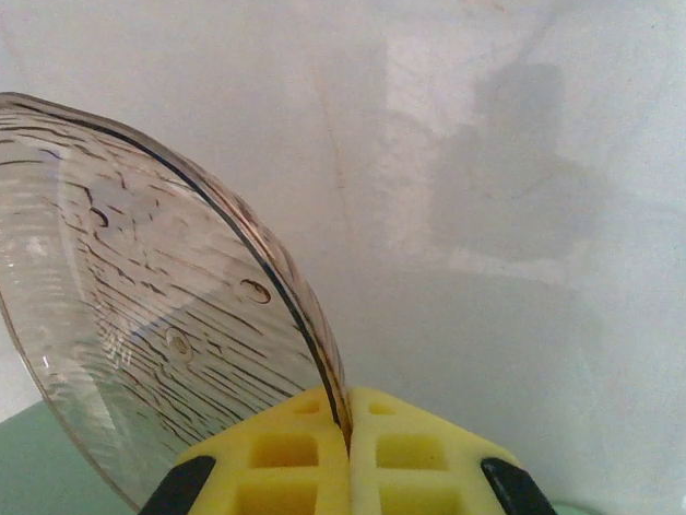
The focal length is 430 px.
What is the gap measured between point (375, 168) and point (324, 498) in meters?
0.129

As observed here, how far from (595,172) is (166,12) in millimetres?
175

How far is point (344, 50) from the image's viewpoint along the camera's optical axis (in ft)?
0.512

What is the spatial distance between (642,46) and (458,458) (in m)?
0.134

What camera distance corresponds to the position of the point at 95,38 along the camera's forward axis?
0.191m

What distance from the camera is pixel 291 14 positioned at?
159 millimetres

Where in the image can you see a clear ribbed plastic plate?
[138, 313]

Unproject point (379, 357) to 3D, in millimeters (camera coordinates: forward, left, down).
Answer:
(192, -16, 44)

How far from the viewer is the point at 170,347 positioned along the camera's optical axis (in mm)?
145

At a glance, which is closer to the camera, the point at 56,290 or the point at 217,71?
the point at 56,290

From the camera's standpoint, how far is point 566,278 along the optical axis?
0.155 metres

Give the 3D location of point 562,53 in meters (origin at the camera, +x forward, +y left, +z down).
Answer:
(0.134, -0.069, -0.064)

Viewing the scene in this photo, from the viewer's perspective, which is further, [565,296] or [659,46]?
[565,296]

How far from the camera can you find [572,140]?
0.140 m

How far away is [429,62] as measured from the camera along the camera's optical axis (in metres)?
0.148

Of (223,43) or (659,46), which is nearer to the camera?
(659,46)

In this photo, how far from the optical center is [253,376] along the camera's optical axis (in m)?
0.134

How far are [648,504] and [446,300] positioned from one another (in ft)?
0.379
